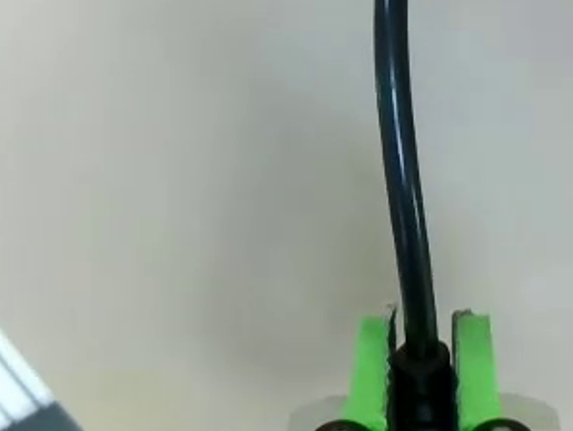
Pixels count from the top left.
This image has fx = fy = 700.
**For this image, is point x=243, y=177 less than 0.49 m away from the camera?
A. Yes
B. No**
A. Yes

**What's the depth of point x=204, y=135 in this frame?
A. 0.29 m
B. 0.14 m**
A. 0.29 m

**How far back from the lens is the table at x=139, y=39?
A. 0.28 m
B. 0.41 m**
A. 0.28 m

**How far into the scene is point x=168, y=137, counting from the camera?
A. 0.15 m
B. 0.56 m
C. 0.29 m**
C. 0.29 m

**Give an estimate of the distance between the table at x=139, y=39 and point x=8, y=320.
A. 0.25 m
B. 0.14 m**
B. 0.14 m

